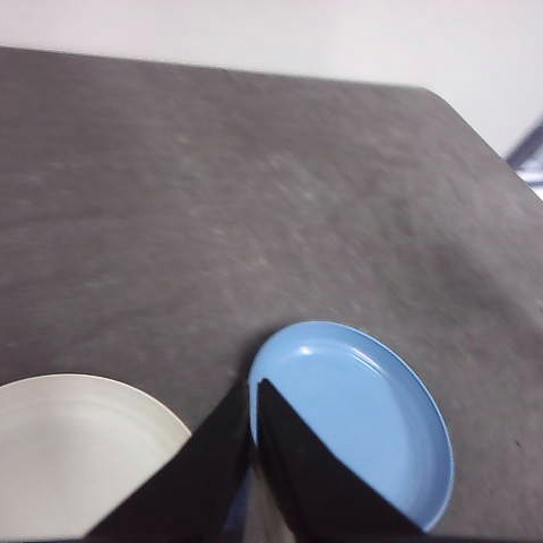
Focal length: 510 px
Operator: I need to center on the white plate at pixel x=31, y=458. Shift left or right?
a: left
b: right
Robot: a
Operator: how far ahead of the gripper tips is the white plate at pixel x=31, y=458 along its axis
a: 0.179 m
b: 0.315 m
c: 0.552 m
Robot: a
Operator: Operator question: is the blue plate at pixel x=359, y=413 on the right of the gripper?
a: No
b: Yes
Robot: b
Operator: Does the hand have to go higher or lower in its camera image to point at the blue plate at pixel x=359, y=413?
a: down
b: up
Robot: a
